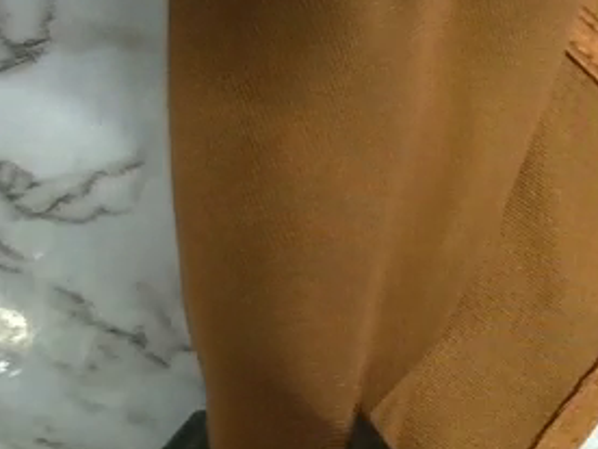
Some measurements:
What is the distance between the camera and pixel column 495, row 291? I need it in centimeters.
Roughly 15.5 cm.
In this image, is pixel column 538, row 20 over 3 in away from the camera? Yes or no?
yes
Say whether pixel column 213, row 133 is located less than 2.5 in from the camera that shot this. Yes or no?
no
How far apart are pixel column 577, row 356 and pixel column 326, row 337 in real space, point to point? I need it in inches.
They're about 2.3 in apart.
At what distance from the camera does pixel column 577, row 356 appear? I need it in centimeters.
Pixel column 577, row 356 sits about 15.8 cm away.
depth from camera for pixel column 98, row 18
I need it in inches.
About 5.6 in.
